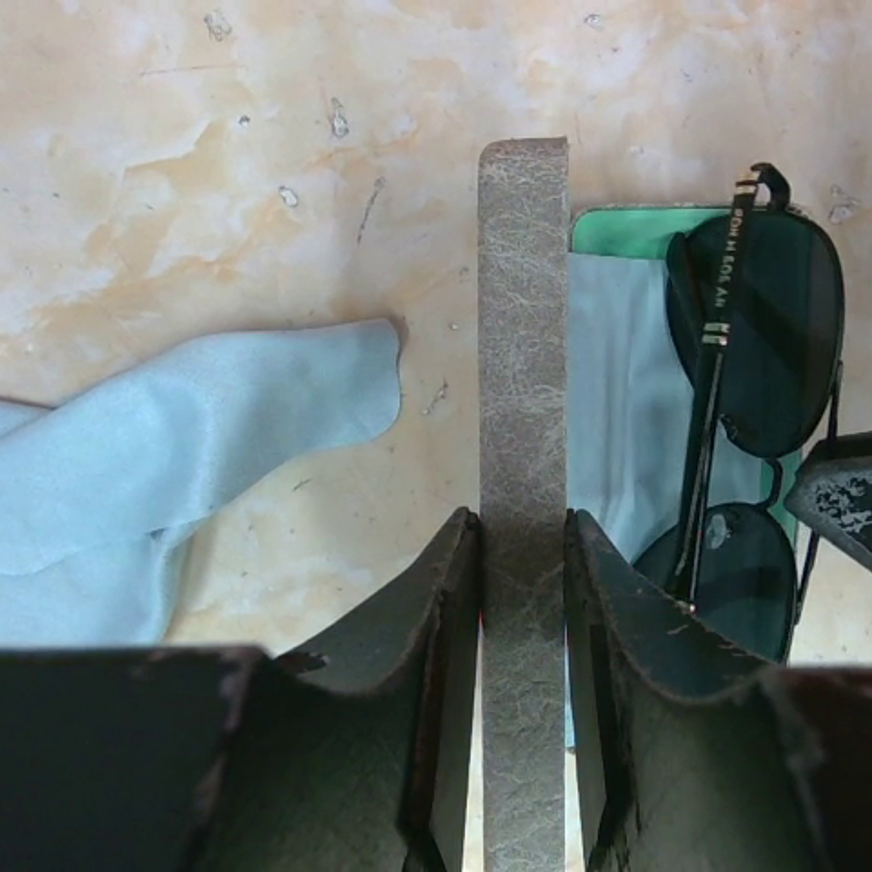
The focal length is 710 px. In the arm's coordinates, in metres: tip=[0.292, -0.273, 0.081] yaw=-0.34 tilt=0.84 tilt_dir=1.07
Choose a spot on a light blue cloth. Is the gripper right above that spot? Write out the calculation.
Light blue cloth: at (71, 507)
Going straight down, the gripper lands at: (524, 528)
Gap right in the image ≈ -0.113 m
Gap up in the image ≈ -0.001 m
Image right, in the arm's axes = (cos(yaw), sin(yaw)) = (cos(-0.34), sin(-0.34)) = (0.943, -0.333)
Image up, in the arm's axes = (-sin(yaw), cos(yaw)) = (0.333, 0.943)
Move = gap right × image right + gap up × image up = -0.113 × (0.943, -0.333) + (-0.001) × (0.333, 0.943) = (-0.107, 0.037) m
Goal = tip + move = (0.292, -0.273) + (-0.107, 0.037) = (0.185, -0.236) m
Length of the move = √((-0.107)² + 0.037²) = 0.113 m
Lined up (within 0.02 m)? 0.113 ≥ 0.02, so no
